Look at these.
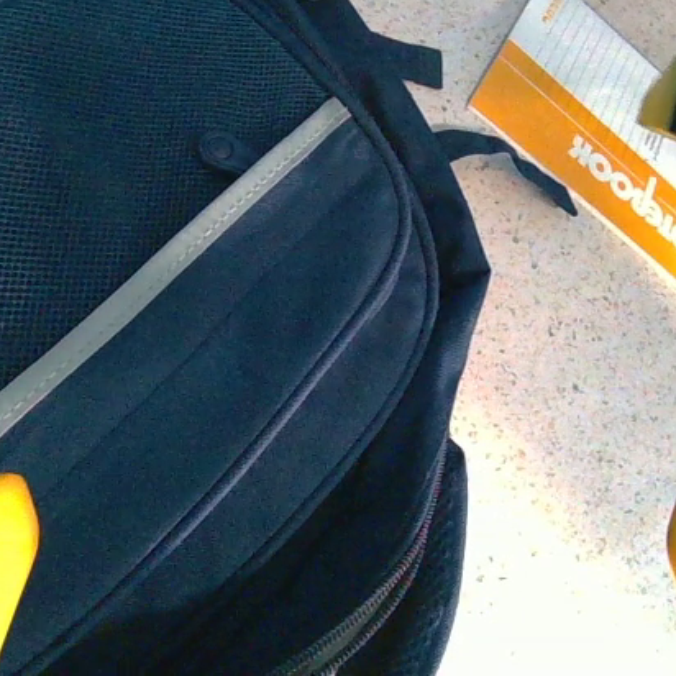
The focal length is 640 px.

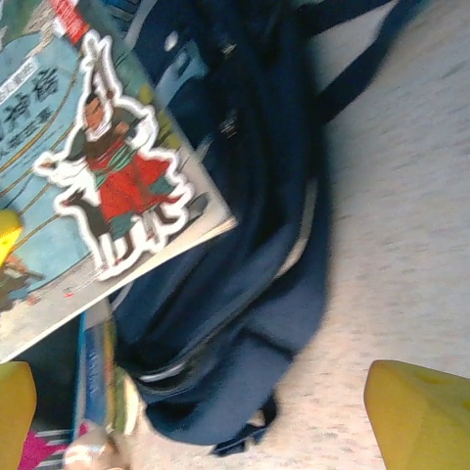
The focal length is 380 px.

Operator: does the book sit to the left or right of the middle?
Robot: left
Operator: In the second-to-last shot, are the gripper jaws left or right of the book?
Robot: left
